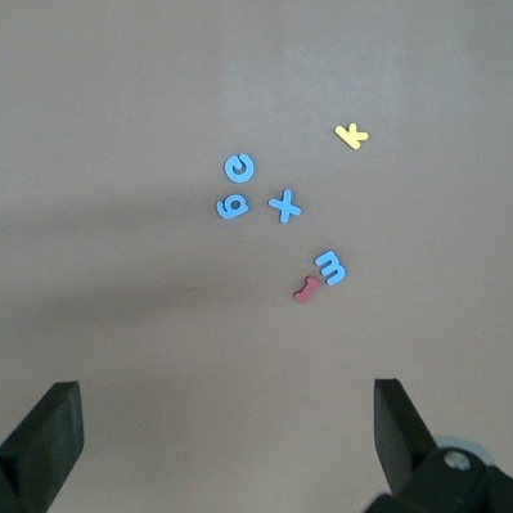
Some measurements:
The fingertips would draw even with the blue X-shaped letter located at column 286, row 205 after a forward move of 406 millimeters.
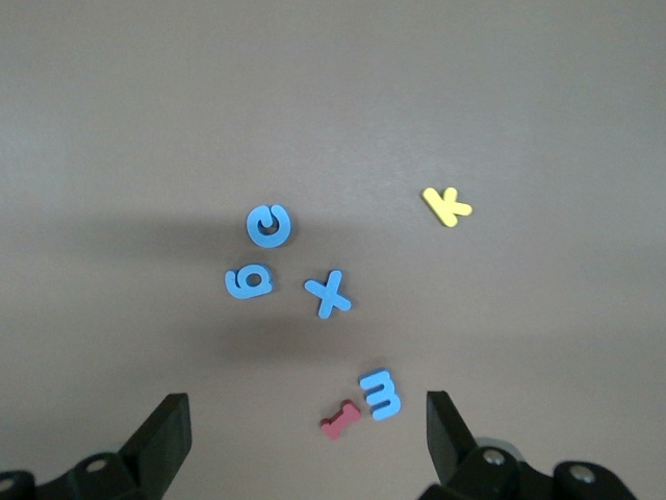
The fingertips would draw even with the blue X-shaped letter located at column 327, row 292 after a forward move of 138 millimeters.
